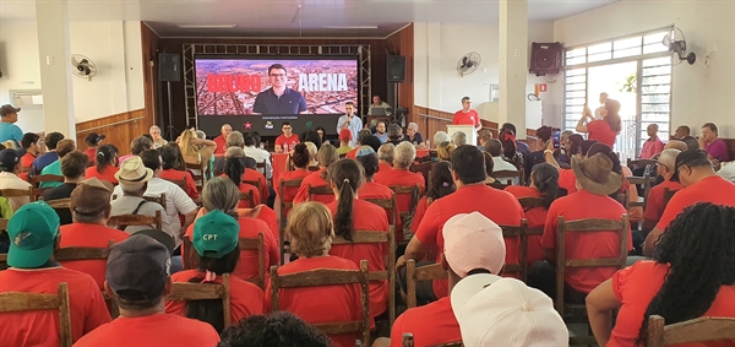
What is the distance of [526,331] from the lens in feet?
4.09

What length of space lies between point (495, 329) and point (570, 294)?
238cm

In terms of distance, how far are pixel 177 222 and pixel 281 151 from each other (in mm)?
5387

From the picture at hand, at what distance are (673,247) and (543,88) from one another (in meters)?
12.8

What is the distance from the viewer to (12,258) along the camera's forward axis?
7.50 ft

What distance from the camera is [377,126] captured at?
10.4 m

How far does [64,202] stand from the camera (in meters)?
4.05

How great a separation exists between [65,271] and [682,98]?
986cm

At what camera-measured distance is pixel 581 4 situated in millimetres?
11734

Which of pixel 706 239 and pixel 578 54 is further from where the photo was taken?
pixel 578 54

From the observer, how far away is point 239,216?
132 inches

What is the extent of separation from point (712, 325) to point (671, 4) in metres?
9.67

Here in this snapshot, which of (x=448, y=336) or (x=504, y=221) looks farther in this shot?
(x=504, y=221)

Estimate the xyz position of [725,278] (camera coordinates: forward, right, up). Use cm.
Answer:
(195, 115, -34)

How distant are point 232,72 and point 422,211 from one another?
12.2m

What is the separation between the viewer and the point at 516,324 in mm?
1255

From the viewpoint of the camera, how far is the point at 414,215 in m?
4.43

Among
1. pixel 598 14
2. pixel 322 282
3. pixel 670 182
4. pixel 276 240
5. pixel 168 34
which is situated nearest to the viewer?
pixel 322 282

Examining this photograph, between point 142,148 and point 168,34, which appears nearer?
point 142,148

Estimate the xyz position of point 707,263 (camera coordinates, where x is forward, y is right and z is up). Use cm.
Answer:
(193, 108, -28)

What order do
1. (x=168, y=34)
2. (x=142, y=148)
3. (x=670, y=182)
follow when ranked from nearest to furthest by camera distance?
(x=670, y=182)
(x=142, y=148)
(x=168, y=34)

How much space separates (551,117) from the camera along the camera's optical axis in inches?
565

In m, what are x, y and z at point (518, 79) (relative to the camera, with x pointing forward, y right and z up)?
(9.51, 2.37, 1.48)
